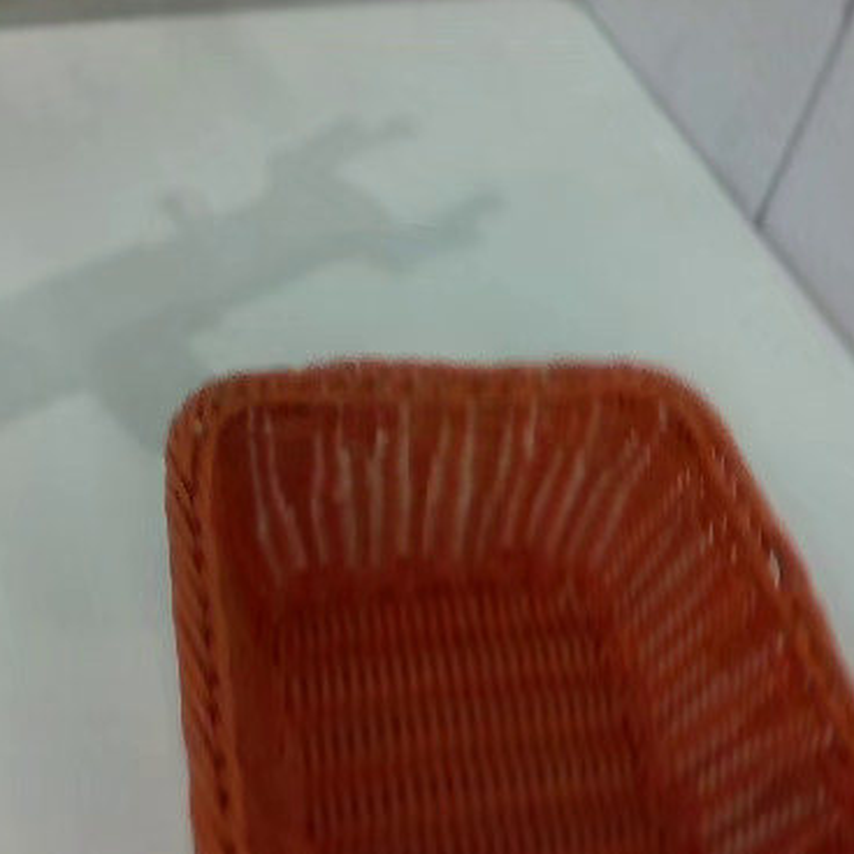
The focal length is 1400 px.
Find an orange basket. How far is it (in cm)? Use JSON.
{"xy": [525, 729], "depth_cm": 50.7}
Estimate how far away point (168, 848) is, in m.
0.443
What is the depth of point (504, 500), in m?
0.538
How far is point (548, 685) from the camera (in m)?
0.522
